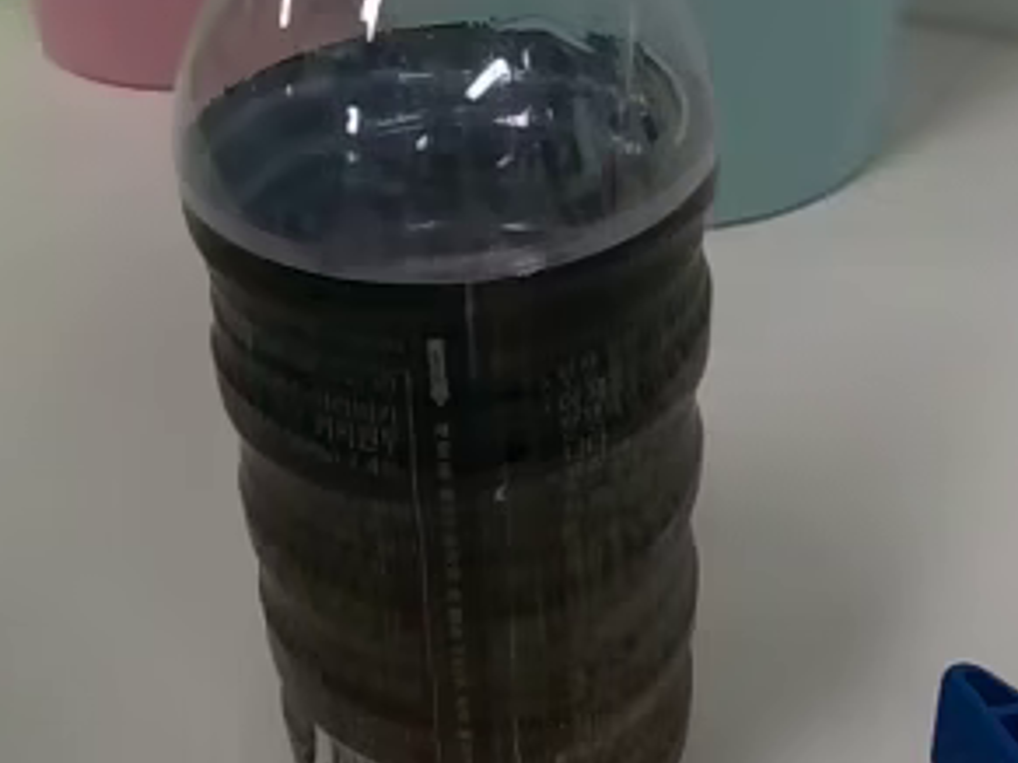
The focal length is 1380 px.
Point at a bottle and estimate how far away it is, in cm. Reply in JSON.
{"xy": [453, 288], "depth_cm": 15.3}
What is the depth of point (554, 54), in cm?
15.3
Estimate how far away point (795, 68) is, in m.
0.36
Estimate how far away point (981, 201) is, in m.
0.38
